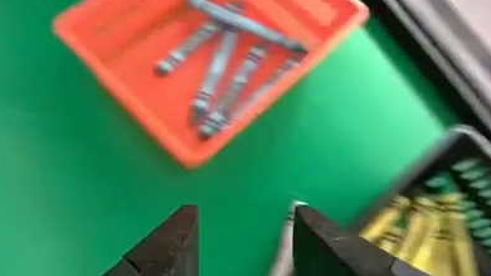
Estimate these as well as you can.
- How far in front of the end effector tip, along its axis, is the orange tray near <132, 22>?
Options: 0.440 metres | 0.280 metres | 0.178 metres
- 0.178 metres
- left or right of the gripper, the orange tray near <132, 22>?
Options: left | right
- left
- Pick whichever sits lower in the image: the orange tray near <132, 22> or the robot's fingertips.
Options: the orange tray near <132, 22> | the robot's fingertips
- the robot's fingertips
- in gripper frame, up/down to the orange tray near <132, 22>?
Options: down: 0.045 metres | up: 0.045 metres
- up: 0.045 metres
